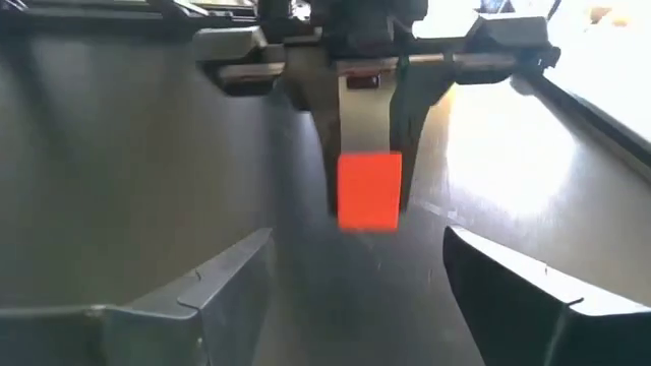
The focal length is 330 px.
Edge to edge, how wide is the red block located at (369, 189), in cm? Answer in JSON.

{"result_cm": 3.1}

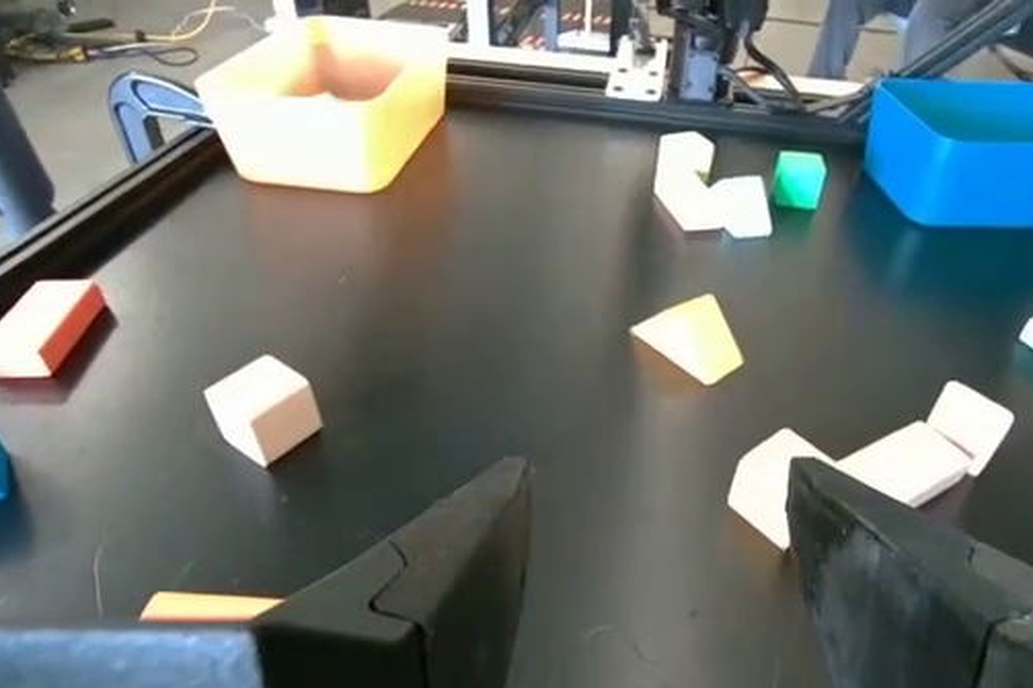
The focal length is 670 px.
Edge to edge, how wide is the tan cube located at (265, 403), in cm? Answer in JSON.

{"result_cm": 4.4}

